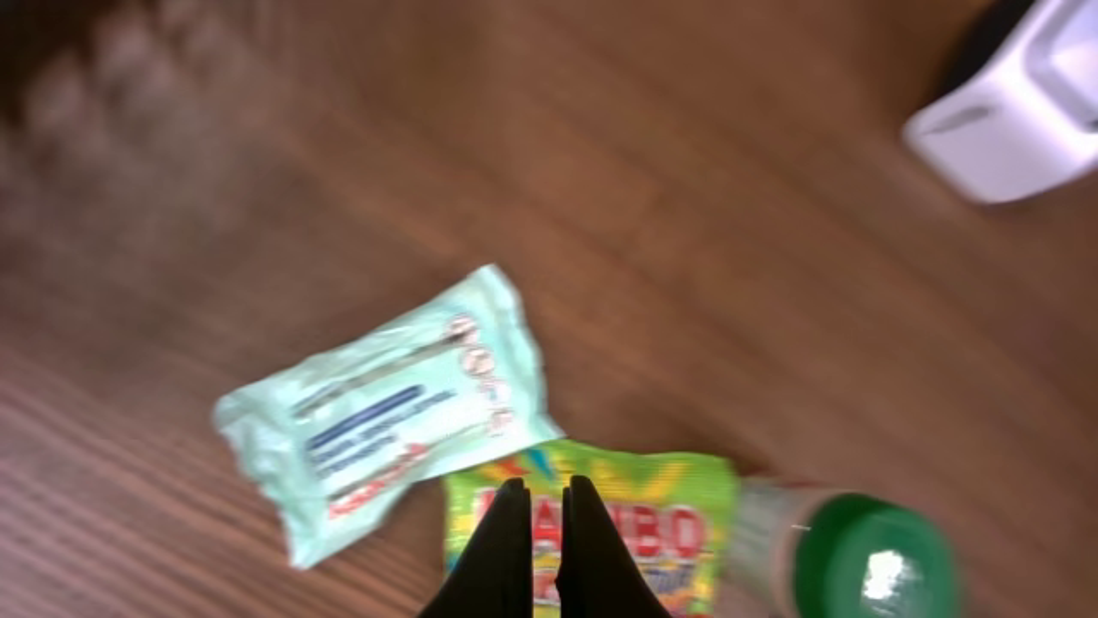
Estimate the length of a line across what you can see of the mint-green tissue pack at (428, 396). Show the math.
True size ≈ 12.8 cm
Endpoints: (259, 486), (534, 341)
Size in the image = √((534 − 259)² + (486 − 341)²) = 311 px
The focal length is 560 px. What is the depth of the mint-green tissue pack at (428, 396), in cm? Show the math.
Depth = focal length × true size / size in the image = 560 × 12.8 / 311 = 23.0 cm
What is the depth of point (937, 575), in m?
0.226
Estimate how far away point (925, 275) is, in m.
0.348
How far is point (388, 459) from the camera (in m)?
0.228
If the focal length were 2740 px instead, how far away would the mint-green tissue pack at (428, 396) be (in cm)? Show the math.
Depth = focal length × true size / size in the image = 2740 × 12.8 / 311 = 112.8 cm
